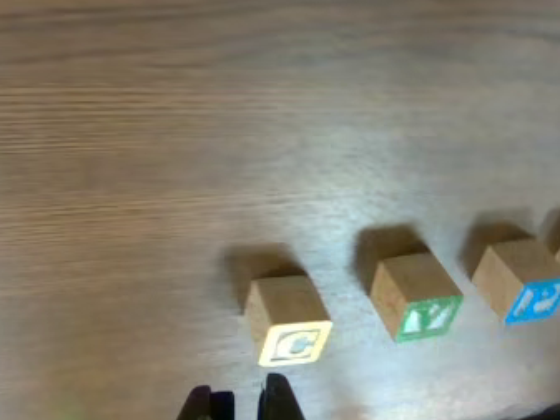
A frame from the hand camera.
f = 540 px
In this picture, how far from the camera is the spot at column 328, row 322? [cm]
Approximately 24.6 cm.
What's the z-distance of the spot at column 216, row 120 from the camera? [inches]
It's 7.7 in away.
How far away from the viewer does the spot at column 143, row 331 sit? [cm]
Roughly 25.7 cm.
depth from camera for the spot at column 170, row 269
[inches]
Its depth is about 9.3 in.
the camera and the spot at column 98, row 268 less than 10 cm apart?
no
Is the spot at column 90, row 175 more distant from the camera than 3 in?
yes
